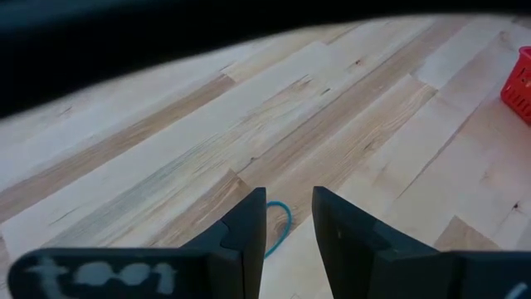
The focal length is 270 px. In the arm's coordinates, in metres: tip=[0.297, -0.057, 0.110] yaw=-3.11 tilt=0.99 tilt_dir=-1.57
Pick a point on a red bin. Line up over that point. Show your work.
Red bin: pixel (515, 92)
Spot straight below the gripper: (273, 271)
Offset right in the picture ≈ 0.277 m
Offset up in the picture ≈ 0.185 m
Picture right, in the arm's axes = (cos(yaw), sin(yaw)) = (cos(-3.11), sin(-3.11)) = (-1.000, -0.032)
Picture up, in the arm's axes = (-sin(yaw), cos(yaw)) = (0.032, -1.000)
Move = offset right * picture right + offset up * picture up = 0.277 * (-1.000, -0.032) + 0.185 * (0.032, -1.000) = (-0.271, -0.194) m
Target = tip + move = (0.297, -0.057) + (-0.271, -0.194) = (0.026, -0.251) m
Distance to move = sqrt((-0.271)^2 + (-0.194)^2) = 0.333 m
Lined up already (within 0.02 m)? 0.333 >= 0.02, so no
